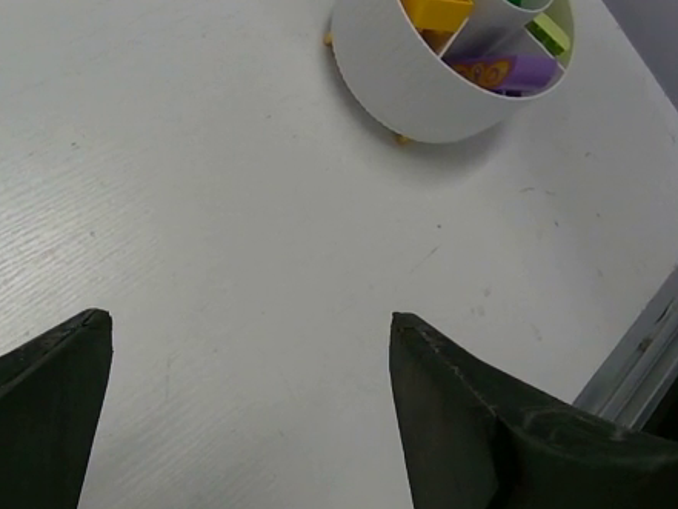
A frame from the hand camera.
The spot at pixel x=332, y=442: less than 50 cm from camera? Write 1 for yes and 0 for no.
1
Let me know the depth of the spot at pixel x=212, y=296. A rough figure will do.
approx. 35 cm
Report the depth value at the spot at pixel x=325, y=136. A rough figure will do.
approx. 42 cm
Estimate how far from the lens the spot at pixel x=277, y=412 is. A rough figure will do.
approx. 36 cm
